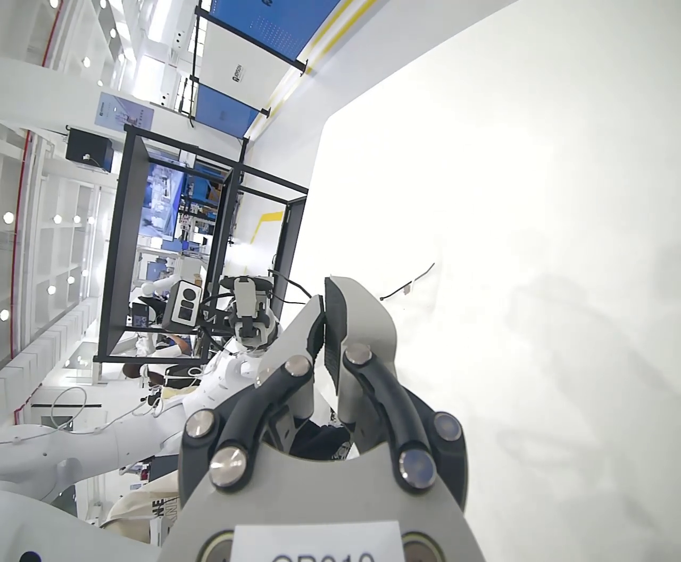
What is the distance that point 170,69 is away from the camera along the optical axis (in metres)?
3.846

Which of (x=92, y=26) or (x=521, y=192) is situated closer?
(x=521, y=192)

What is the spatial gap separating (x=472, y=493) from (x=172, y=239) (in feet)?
15.322

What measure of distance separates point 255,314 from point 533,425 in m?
0.291

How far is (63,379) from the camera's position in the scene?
3.398 meters

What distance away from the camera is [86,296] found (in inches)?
162.12

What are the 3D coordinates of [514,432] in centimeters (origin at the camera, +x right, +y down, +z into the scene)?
(16.1, 14.4, 21.8)

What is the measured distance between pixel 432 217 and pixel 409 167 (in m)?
0.107

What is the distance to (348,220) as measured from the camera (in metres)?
0.512

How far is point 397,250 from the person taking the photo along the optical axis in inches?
15.15

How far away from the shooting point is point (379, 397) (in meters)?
0.072

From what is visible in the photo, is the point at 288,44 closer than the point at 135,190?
No

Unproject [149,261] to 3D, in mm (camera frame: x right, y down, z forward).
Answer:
(-2863, -150, 3891)

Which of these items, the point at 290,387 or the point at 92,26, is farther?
the point at 92,26

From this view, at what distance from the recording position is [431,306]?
0.317m

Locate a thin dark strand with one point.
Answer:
[420, 273]

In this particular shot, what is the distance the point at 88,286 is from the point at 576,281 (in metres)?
5.858

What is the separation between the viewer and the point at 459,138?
1.066 feet
